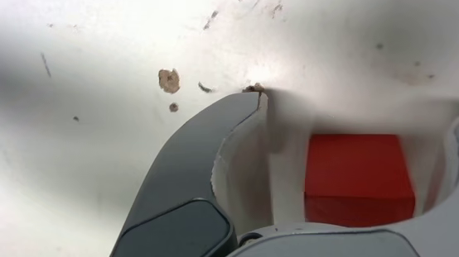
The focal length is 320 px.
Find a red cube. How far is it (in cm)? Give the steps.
Pixel: (358, 176)
Edge pixels: (305, 180), (410, 180)
Size in the image = 410 - 305 = 105 px
Physical size ≈ 3.8 cm
Distance = focal length * physical size / size in the image = 320 * 3.8 / 105 = 11.6 cm
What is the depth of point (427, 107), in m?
0.14
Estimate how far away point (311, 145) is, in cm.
14.3
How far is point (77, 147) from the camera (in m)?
0.19
